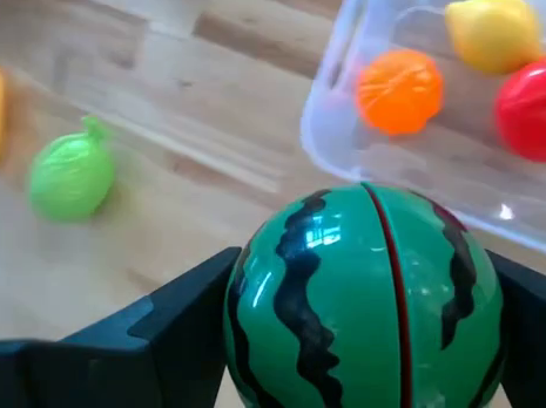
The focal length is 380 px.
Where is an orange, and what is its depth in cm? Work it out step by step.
Pixel: (400, 81)
Edge pixels: (356, 92), (442, 92)
Span in pixels = 442 − 356 = 86 px
True span ≈ 5.2 cm
Depth = focal length × true span / span in pixels = 380 × 5.2 / 86 = 23.0 cm
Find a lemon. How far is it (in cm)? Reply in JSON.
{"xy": [492, 21], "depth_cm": 21.1}
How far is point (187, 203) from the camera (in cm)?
29.3
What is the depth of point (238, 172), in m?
0.28
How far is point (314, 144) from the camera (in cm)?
27.3
